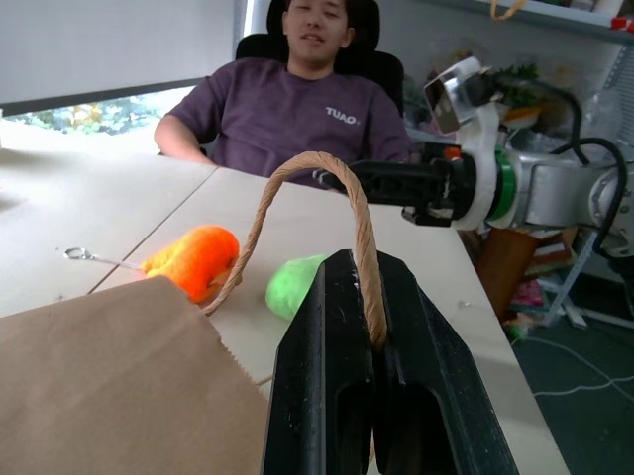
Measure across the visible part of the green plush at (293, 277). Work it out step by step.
True size ≈ 5.8 cm
Endpoints: (274, 312), (305, 258)
Size in the image = √((305 − 274)² + (312 − 258)²) = 62 px
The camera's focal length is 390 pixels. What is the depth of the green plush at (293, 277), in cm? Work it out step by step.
Distance = focal length × true size / size in the image = 390 × 5.8 / 62 = 36.5 cm
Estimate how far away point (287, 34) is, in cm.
85.6
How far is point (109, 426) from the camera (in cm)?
12.9
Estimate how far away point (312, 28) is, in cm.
82.9
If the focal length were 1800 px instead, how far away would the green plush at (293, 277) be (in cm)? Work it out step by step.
Distance = focal length × true size / size in the image = 1800 × 5.8 / 62 = 168.4 cm
